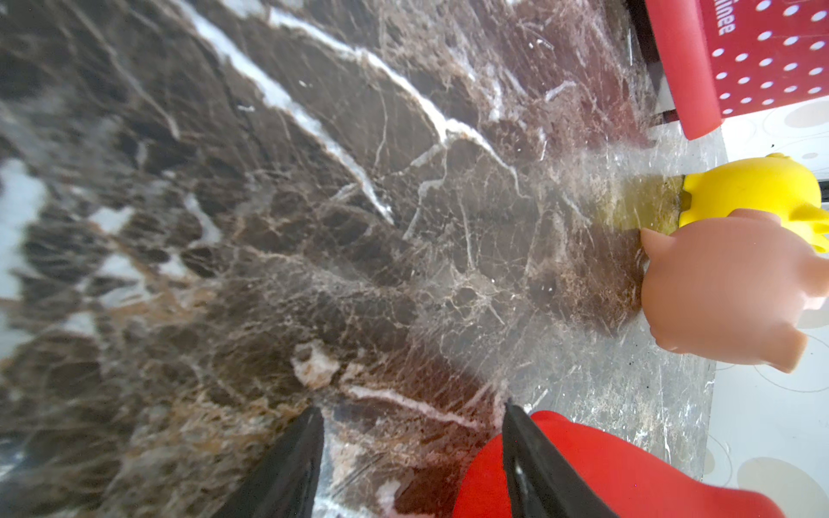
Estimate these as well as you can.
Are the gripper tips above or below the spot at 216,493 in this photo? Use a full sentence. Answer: The gripper tips appear above the spot at 216,493 in the photo.
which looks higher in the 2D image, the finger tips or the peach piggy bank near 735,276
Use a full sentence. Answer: In the 2D image, the peach piggy bank near 735,276 appears higher than the finger tips.
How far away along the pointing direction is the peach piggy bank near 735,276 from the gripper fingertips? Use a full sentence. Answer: For the fingertips to be even with the peach piggy bank near 735,276, the arm must advance 12.3 centimetres.
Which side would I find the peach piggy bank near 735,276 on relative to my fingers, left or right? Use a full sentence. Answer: The peach piggy bank near 735,276 is positioned to the gripper's right.
